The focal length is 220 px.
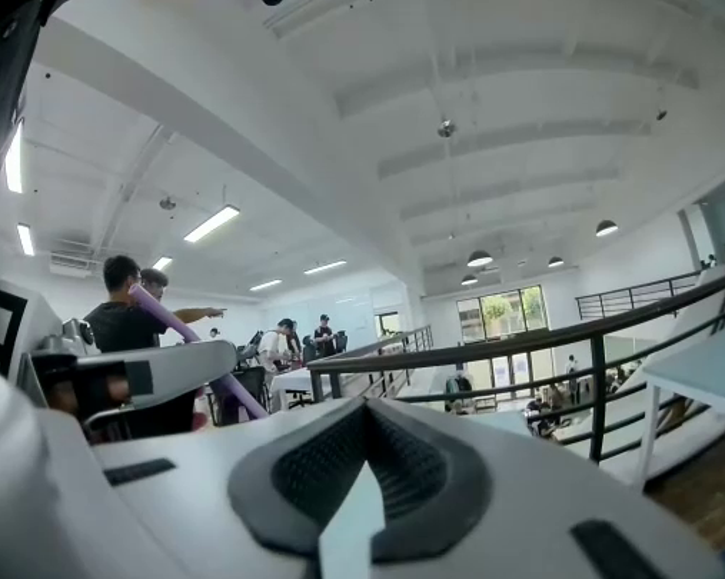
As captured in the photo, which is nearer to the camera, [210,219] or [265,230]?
[210,219]

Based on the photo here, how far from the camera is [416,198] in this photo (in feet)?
12.970

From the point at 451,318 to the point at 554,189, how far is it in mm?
4023

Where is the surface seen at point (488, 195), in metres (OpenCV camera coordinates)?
(2.502, -1.919, 3.754)

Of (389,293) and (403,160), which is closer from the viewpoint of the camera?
(403,160)

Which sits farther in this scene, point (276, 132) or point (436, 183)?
point (436, 183)

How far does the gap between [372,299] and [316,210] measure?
3.897 metres

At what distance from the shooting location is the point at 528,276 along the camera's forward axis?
5113 mm

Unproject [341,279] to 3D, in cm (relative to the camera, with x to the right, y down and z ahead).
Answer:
(-57.4, -26.7, 571.6)

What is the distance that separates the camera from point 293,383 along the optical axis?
2136mm

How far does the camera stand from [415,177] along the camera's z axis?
3.362m

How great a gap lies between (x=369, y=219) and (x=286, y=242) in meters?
3.034

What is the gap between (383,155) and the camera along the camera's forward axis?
285.5 cm

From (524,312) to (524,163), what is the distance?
3.903m

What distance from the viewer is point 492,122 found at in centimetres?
222.8

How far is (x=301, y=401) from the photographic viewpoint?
3.052 m

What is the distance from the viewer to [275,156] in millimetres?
1062
